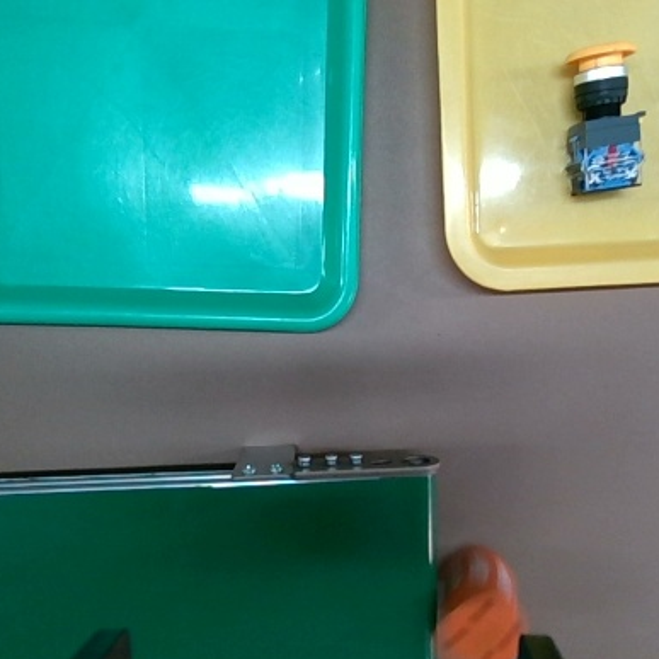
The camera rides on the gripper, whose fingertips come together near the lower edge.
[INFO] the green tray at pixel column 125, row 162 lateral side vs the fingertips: Left
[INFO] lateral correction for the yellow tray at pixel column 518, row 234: Right
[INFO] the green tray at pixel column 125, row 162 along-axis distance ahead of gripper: 24.4 centimeters
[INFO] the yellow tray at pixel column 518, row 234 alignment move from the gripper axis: 10.2 centimeters to the right / 14.0 centimeters up
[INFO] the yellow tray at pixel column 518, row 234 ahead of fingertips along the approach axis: 25.7 centimeters
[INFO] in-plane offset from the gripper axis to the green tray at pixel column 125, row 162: 13.3 centimeters to the left / 17.9 centimeters up
